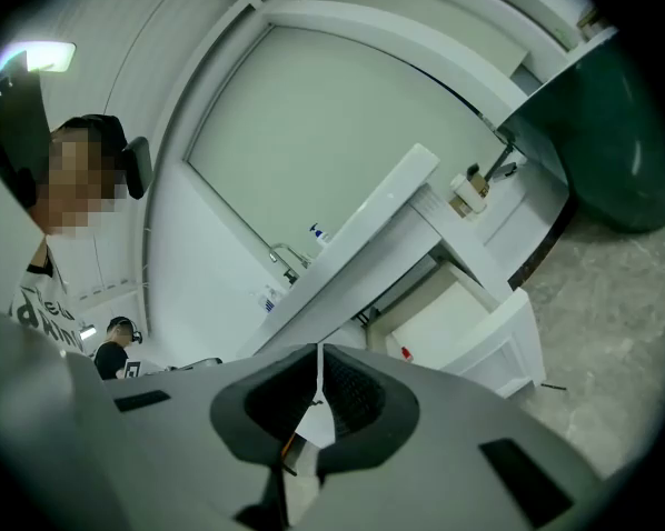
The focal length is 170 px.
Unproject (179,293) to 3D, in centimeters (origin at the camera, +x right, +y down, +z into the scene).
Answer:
(-159.5, 30.9, 136.8)

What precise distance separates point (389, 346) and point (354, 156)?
0.91 meters

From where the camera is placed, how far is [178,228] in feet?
3.65

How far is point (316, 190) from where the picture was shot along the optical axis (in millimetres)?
925

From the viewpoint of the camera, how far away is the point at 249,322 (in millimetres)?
1119

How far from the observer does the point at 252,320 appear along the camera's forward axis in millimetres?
1100

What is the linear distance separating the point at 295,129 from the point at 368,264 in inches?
40.51

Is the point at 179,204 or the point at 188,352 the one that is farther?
the point at 188,352

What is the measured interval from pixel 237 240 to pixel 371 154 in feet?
3.07

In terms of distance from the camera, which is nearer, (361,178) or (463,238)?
(463,238)

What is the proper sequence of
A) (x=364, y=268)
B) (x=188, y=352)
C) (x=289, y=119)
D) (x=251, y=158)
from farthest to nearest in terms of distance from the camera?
(x=188, y=352), (x=251, y=158), (x=289, y=119), (x=364, y=268)

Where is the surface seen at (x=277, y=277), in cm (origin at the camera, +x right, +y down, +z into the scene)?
(-32.8, 7.1, 97.0)

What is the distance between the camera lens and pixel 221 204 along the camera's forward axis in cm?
107.2

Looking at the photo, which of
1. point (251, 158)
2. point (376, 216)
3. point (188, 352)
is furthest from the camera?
point (188, 352)

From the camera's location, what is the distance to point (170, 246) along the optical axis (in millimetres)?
1213

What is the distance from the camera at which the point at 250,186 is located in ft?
3.35

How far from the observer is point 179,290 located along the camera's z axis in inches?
53.16

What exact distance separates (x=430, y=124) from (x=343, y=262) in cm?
97.8

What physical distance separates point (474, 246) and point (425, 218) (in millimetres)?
105

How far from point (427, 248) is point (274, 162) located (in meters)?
1.06

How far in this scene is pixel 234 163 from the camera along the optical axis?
100.5 cm

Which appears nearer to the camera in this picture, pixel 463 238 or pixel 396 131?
pixel 463 238

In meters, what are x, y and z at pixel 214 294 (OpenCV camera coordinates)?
(-0.942, 0.241, 1.159)
